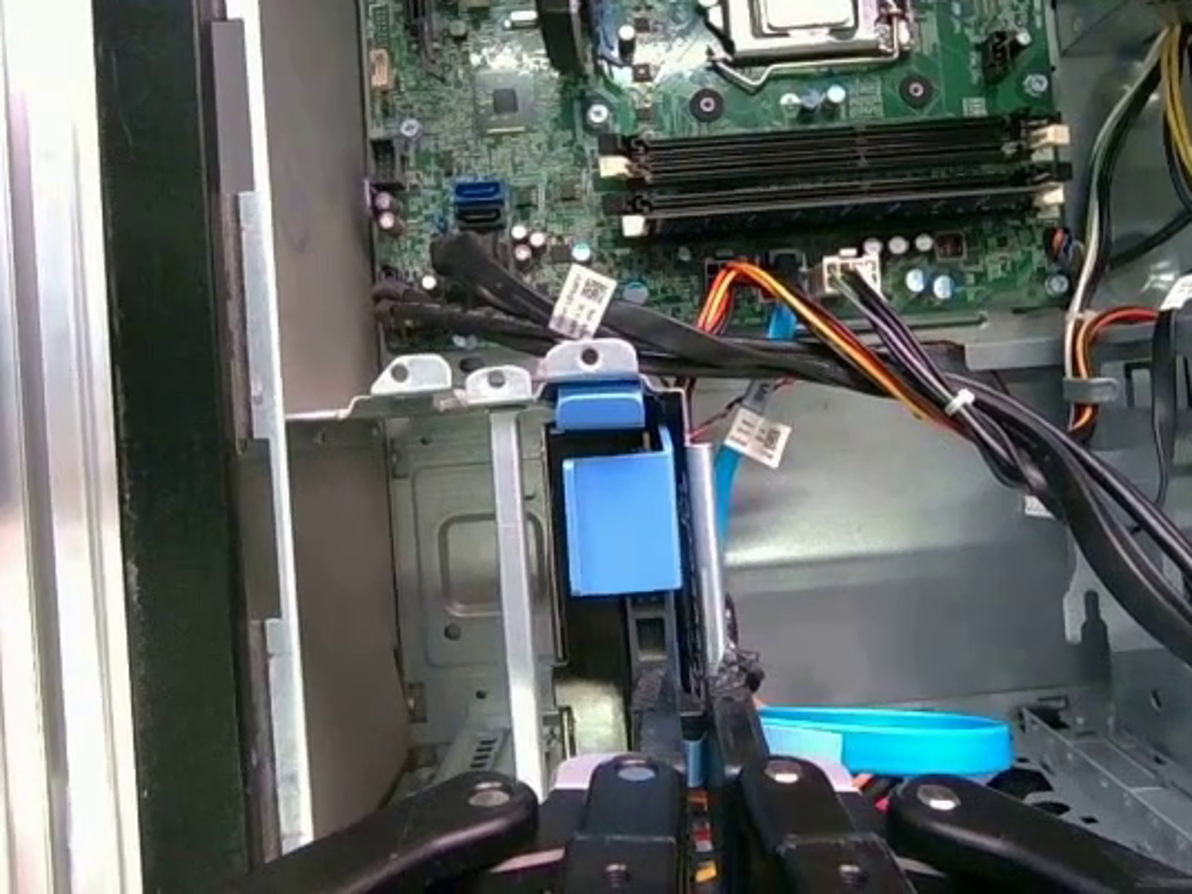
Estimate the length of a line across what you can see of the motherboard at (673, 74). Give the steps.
Physical span ≈ 24.3 cm
Opposite edges: (368, 74), (1050, 74)
Span in pixels = 1050 - 368 = 682 px
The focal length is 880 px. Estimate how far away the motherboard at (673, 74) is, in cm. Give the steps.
Depth = focal length × physical span / span in pixels = 880 × 24.3 / 682 = 31.4 cm
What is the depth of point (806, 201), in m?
0.30
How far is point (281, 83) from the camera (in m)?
0.23
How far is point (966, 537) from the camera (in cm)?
32.5
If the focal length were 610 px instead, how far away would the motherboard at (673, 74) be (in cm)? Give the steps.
Depth = focal length × physical span / span in pixels = 610 × 24.3 / 682 = 21.7 cm
